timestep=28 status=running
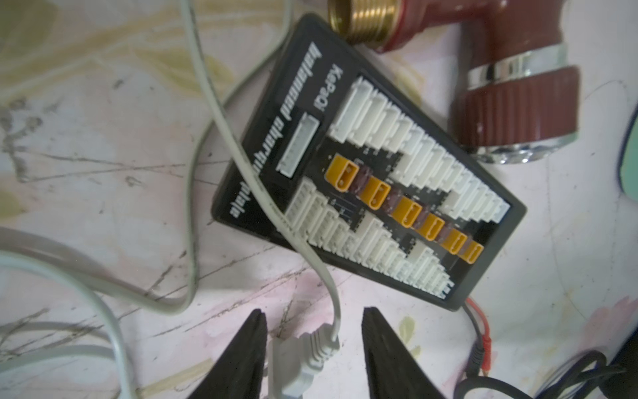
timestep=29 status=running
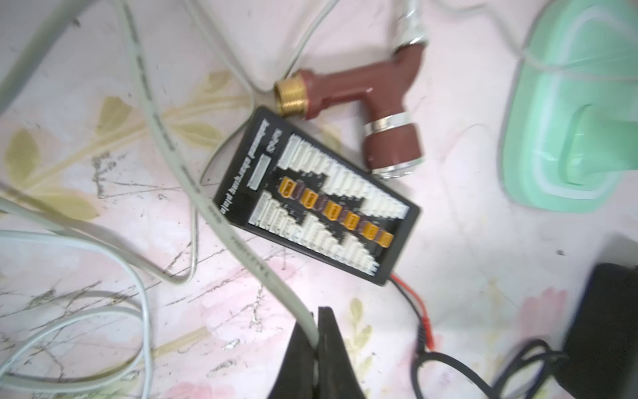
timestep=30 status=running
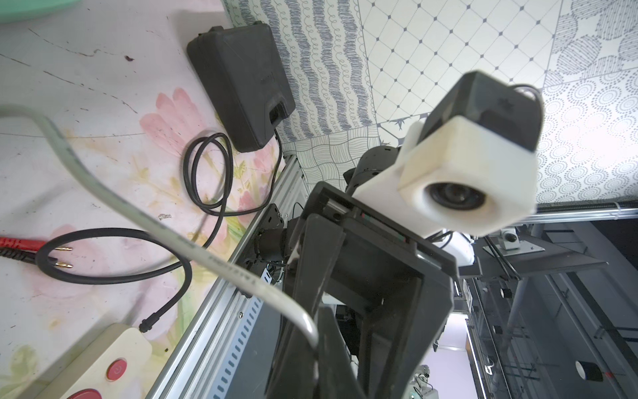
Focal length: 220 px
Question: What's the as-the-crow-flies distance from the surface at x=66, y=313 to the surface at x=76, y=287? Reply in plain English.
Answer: The vector from the surface at x=66, y=313 to the surface at x=76, y=287 has a length of 2.1 cm.

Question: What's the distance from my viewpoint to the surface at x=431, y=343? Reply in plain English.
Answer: From the lens, the surface at x=431, y=343 is about 10.8 cm away.

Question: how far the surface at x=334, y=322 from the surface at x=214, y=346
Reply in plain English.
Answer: Going straight from the surface at x=334, y=322 to the surface at x=214, y=346 covers 36.8 cm.

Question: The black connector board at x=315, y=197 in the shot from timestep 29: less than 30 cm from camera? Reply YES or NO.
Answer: YES.

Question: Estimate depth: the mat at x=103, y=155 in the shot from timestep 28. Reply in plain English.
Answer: The depth of the mat at x=103, y=155 in the shot from timestep 28 is 7.6 cm.

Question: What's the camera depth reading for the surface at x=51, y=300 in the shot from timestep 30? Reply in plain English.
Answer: The camera sees the surface at x=51, y=300 in the shot from timestep 30 at a depth of 20.2 cm.

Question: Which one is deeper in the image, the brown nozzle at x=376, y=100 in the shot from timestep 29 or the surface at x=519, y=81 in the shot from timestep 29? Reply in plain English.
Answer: Between the surface at x=519, y=81 in the shot from timestep 29 and the brown nozzle at x=376, y=100 in the shot from timestep 29, the greater distance from the camera belongs to the surface at x=519, y=81 in the shot from timestep 29.

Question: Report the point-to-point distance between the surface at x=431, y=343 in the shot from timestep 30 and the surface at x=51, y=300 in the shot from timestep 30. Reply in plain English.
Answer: The distance of the surface at x=431, y=343 in the shot from timestep 30 from the surface at x=51, y=300 in the shot from timestep 30 is about 31.1 cm.

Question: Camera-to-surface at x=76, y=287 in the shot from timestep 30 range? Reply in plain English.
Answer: The camera's distance to the surface at x=76, y=287 in the shot from timestep 30 comes out to 21.9 cm.

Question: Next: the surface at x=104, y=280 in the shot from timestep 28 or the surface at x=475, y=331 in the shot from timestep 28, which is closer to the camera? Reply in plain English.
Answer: Between the surface at x=104, y=280 in the shot from timestep 28 and the surface at x=475, y=331 in the shot from timestep 28, the one that comes first in depth is the surface at x=104, y=280 in the shot from timestep 28.

